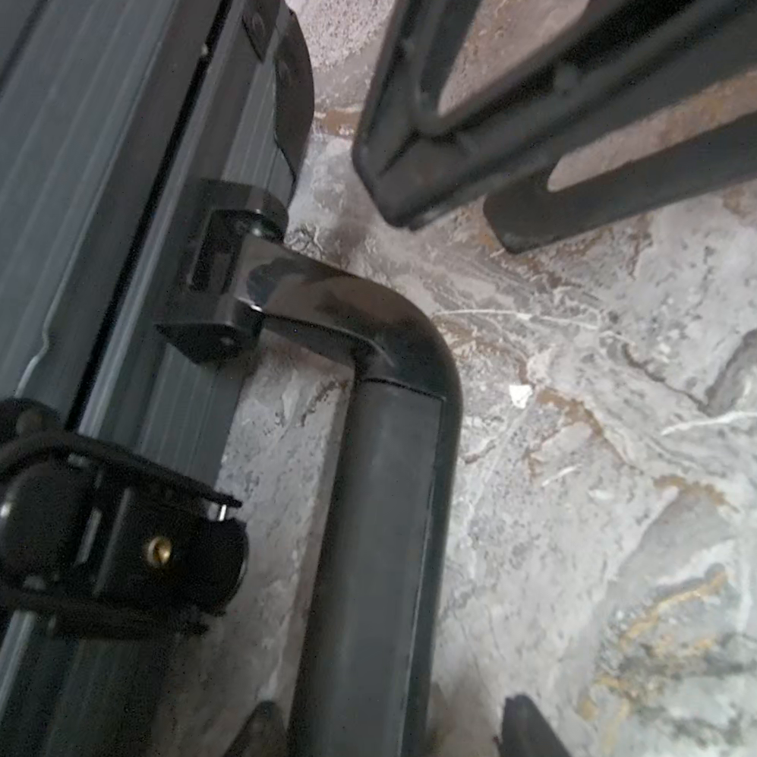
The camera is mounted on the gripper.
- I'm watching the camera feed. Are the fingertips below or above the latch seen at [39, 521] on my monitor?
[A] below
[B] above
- A
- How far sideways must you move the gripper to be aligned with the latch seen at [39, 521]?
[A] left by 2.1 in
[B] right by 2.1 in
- A
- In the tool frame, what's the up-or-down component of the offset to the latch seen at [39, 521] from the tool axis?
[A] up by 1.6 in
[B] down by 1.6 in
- A
